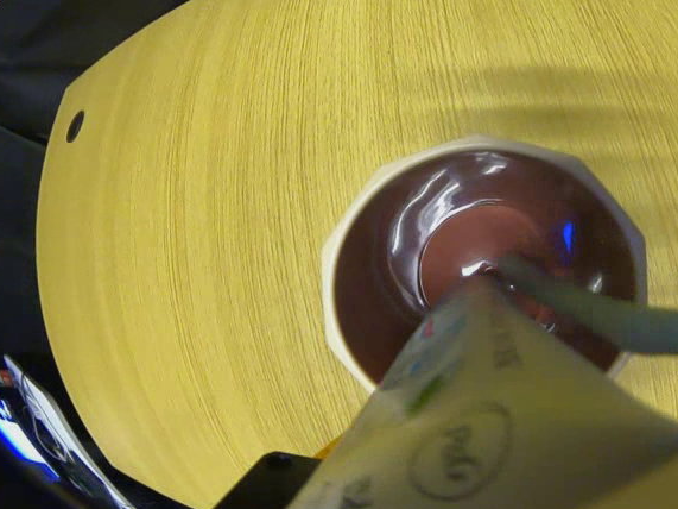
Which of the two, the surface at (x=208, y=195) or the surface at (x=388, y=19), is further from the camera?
The surface at (x=208, y=195).

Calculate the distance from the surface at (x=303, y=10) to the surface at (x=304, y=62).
2.9 inches.

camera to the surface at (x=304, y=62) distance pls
10.8 inches.

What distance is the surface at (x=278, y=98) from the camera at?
11.0 inches.

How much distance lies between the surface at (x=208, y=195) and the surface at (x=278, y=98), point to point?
4.1 inches.

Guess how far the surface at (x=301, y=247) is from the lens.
10.4 inches.

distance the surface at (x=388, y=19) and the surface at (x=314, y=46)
2.6 inches.

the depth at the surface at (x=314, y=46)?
10.7 inches.

